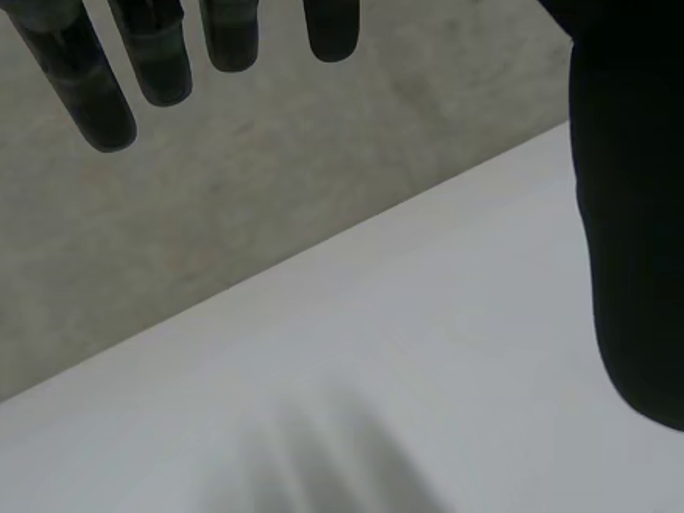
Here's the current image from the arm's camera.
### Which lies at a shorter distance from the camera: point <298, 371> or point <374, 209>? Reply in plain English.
Point <298, 371> sits closer.

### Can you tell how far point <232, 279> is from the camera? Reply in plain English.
Roughly 66.2 cm from the viewpoint.

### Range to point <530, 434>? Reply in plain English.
Depth: 24.8 cm.

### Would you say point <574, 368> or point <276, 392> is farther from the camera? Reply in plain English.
The more distant is point <276, 392>.

